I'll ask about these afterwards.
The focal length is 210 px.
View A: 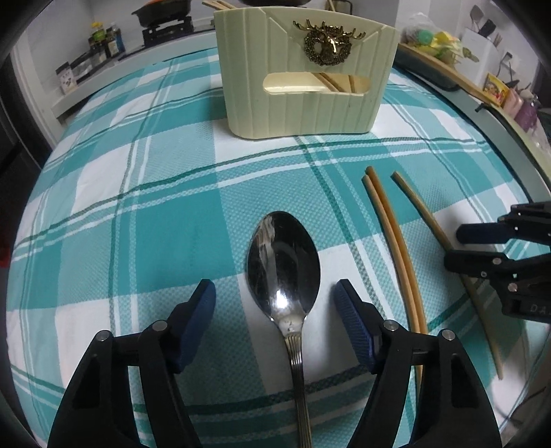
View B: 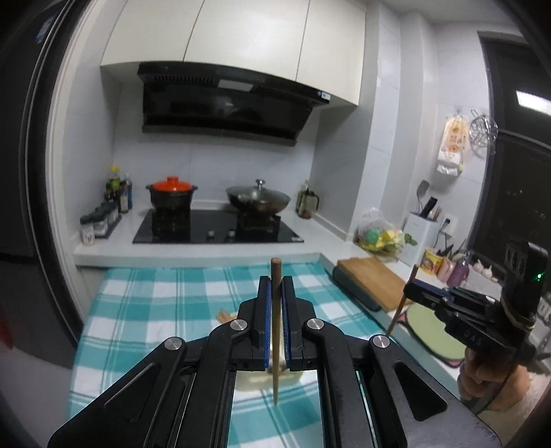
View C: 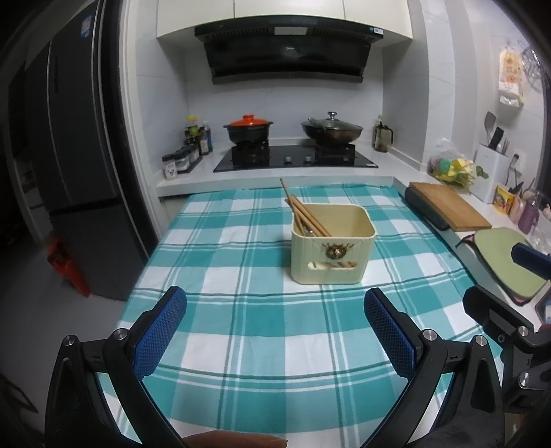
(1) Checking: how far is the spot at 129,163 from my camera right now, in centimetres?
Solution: around 65.9 cm
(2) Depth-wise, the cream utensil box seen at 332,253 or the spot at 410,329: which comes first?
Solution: the spot at 410,329
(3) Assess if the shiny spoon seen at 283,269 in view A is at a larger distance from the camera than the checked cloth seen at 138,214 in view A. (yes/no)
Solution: no
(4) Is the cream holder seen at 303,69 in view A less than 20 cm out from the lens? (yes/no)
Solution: yes
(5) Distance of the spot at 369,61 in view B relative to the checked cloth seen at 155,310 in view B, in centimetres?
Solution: around 142.5 cm
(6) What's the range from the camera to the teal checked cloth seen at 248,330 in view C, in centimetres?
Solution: around 34.3 cm
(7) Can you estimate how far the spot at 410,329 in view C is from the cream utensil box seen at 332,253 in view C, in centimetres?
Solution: around 30.8 cm
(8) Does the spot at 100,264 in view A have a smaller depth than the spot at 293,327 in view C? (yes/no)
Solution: yes
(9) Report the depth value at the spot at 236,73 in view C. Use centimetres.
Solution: around 92.8 cm
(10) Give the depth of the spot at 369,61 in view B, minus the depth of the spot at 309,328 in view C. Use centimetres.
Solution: 44.0 cm
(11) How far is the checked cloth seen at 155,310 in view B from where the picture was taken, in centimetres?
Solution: around 49.4 cm
